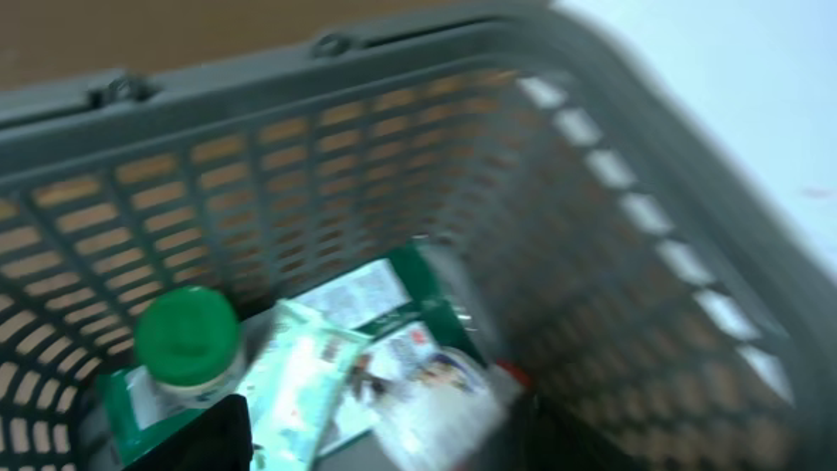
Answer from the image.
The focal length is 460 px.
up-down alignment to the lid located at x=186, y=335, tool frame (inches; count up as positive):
-5
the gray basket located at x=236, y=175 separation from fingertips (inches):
8
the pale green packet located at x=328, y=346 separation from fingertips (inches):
12
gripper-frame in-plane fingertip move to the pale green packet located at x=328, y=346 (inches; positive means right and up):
-2, -7
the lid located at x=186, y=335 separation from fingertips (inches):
10
